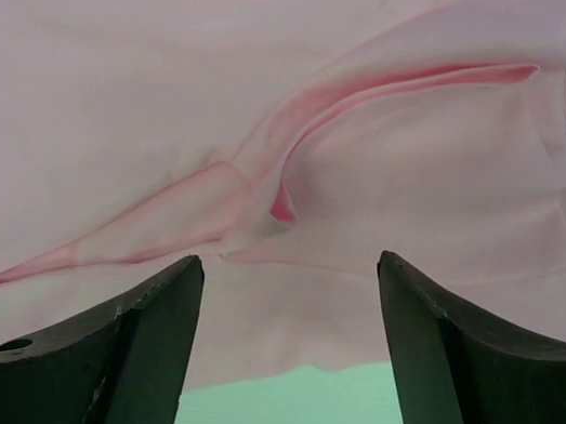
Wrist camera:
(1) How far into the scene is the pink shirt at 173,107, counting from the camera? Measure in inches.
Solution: Looks like 8.2 inches.
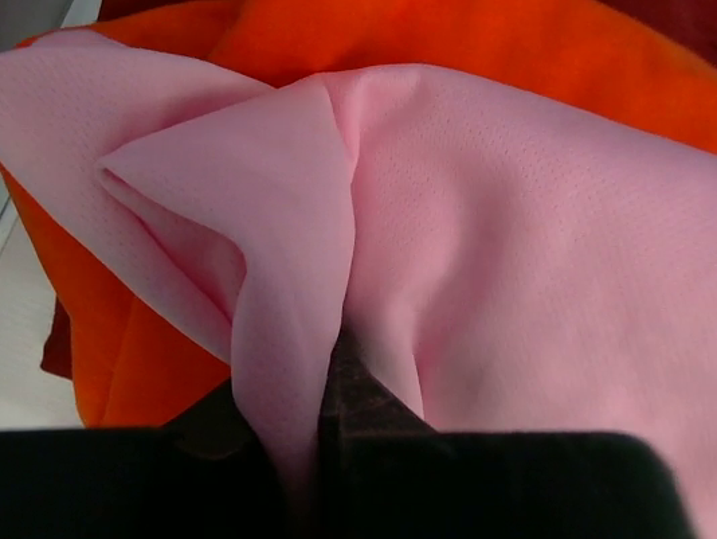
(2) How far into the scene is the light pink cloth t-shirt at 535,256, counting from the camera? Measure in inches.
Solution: Looks like 5.1 inches.
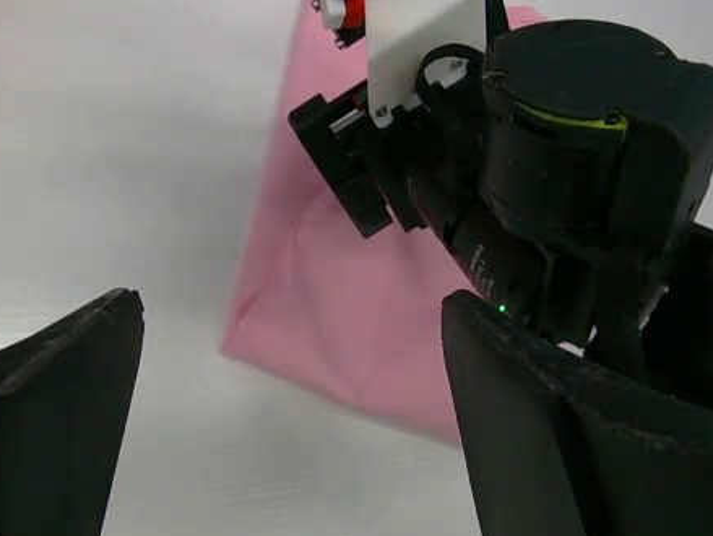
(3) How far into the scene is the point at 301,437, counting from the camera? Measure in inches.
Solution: Looks like 15.2 inches.
